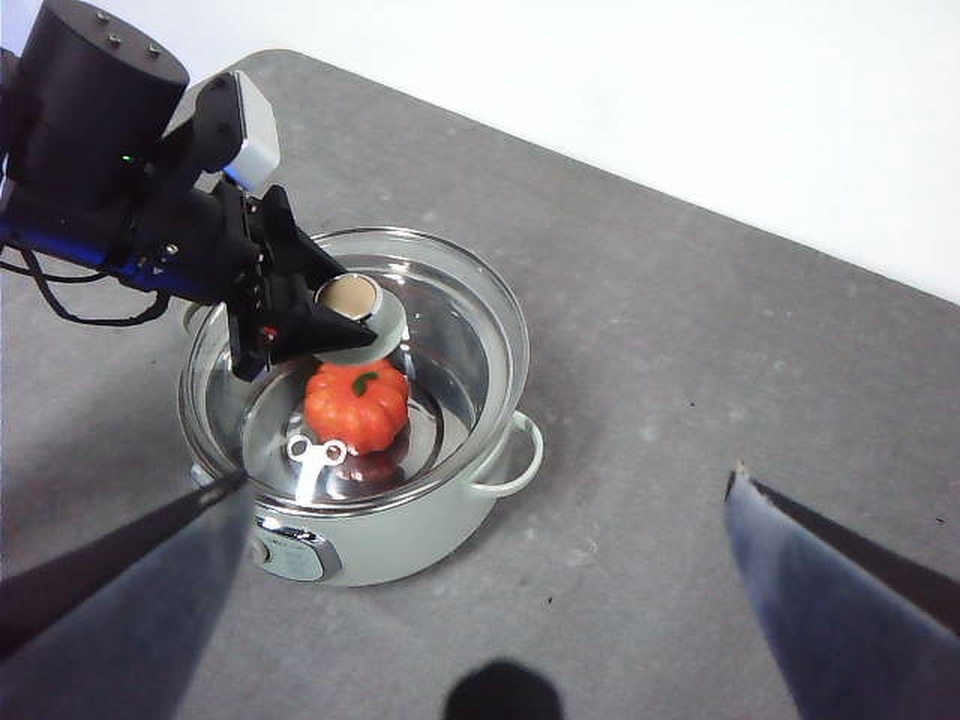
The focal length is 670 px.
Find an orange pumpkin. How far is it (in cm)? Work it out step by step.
Location: (356, 404)
Endpoints: (303, 408), (407, 408)
Apparent size = 407 - 303 = 104 px
True size ~ 7.9 cm
Depth = focal length * true size / apparent size = 670 * 7.9 / 104 = 50.9 cm
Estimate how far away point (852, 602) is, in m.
0.09
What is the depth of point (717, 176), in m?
0.79
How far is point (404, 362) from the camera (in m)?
0.58
